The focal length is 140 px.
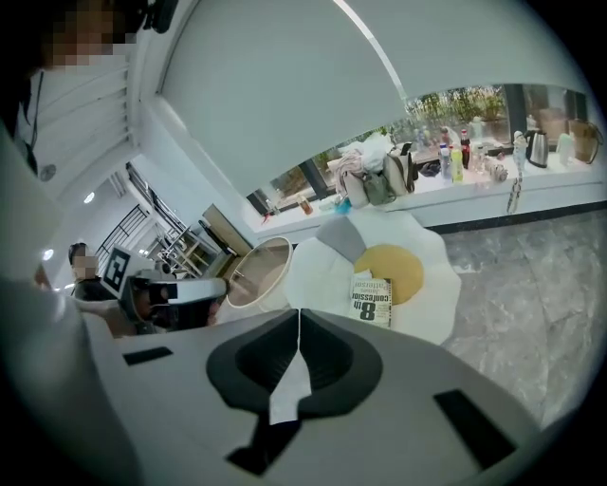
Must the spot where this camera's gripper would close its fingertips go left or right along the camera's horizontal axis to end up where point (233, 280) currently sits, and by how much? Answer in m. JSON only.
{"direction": "left", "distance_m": 0.553}

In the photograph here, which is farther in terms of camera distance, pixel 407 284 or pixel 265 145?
pixel 265 145

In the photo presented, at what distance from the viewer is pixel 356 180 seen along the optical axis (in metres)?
0.81

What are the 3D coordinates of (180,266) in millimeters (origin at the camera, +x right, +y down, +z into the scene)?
(-2160, 466, 2107)

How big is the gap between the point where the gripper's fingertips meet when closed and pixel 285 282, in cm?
66.2

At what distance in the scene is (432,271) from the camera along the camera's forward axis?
0.52m

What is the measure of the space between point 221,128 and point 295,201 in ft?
3.43

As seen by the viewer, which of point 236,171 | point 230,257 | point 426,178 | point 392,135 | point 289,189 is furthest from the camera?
point 230,257

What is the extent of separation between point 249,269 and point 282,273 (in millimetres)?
594

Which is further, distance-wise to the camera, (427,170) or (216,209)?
(216,209)

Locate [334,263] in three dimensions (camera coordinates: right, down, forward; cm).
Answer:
(19.4, 13.5, 81.8)

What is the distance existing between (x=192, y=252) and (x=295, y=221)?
215.5 centimetres

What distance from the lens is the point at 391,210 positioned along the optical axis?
786mm

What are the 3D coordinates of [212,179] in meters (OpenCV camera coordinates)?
(-1.002, -0.688, 1.410)

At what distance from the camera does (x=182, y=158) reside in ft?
4.08

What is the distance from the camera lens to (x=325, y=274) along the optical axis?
0.77 m

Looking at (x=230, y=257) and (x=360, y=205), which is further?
(x=230, y=257)

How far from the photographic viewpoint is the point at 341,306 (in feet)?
2.06

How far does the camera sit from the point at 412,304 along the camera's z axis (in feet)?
1.56

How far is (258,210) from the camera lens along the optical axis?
180.2 centimetres

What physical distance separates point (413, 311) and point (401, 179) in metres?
0.66

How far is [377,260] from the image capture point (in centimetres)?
74.0

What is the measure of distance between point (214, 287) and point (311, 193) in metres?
1.35

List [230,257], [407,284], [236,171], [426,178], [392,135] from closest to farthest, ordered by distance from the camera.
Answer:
[407,284] < [426,178] < [392,135] < [236,171] < [230,257]

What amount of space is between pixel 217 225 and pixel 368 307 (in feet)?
7.45

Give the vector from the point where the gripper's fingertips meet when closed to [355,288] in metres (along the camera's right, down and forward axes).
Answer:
(0.264, 0.174, 0.531)

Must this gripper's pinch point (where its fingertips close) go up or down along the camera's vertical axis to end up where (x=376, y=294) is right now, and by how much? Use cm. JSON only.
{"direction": "down", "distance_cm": 18.6}
